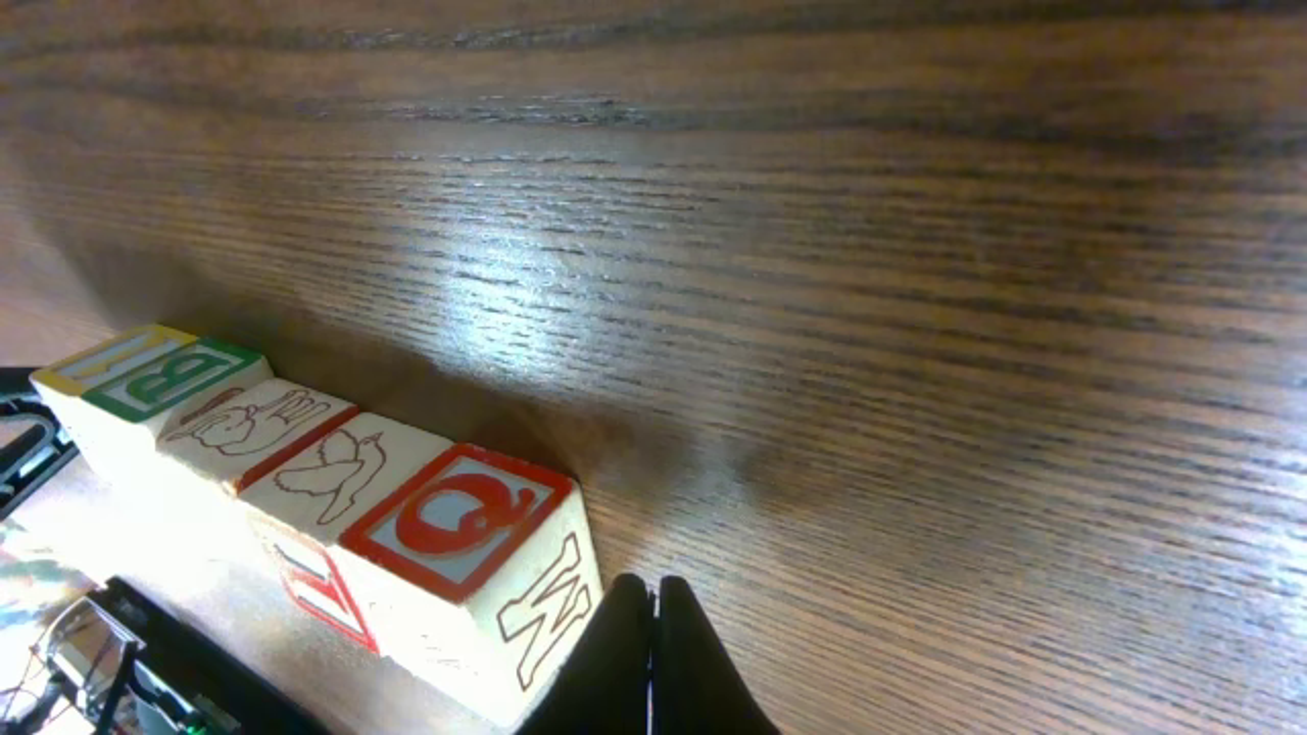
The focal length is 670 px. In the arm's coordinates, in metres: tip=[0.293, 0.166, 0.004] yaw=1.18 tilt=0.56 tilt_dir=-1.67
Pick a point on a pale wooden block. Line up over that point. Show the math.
Pale wooden block: pixel (478, 593)
Spot straight below the gripper: (694, 541)
Offset right in the image ≈ -0.021 m
Offset up in the image ≈ 0.002 m
Image right, in the arm's axes = (cos(yaw), sin(yaw)) = (cos(1.18), sin(1.18)) = (0.381, 0.925)
Image up, in the arm's axes = (-sin(yaw), cos(yaw)) = (-0.925, 0.381)
Move = offset right × image right + offset up × image up = -0.021 × (0.381, 0.925) + 0.002 × (-0.925, 0.381) = (-0.010, -0.019) m
New position = tip + move = (0.293, 0.166) + (-0.010, -0.019) = (0.283, 0.147) m
Length of the move = √((-0.010)² + (-0.019)²) = 0.021 m
Lined up to begin with (within 0.02 m)? 0.021 ≥ 0.02, so no
